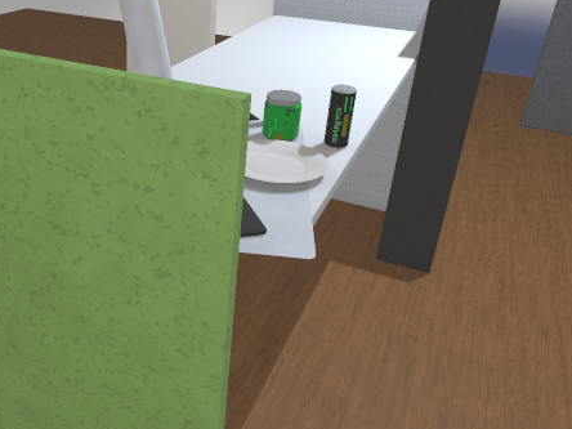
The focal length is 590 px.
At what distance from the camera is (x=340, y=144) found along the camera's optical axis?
53.42 inches

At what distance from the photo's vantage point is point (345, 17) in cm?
258.0

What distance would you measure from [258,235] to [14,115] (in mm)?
463

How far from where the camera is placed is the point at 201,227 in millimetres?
642

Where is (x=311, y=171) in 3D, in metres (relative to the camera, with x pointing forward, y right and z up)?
(1.217, 0.049, 0.087)

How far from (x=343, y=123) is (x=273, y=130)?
15.2cm

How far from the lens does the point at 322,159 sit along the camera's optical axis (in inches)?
49.74

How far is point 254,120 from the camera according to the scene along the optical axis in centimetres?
143.3

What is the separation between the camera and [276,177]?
1194mm

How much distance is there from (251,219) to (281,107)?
0.39 m

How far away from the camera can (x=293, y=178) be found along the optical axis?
46.75 inches

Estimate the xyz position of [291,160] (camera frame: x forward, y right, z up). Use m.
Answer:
(1.273, 0.011, 0.116)

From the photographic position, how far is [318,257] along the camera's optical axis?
251.6cm
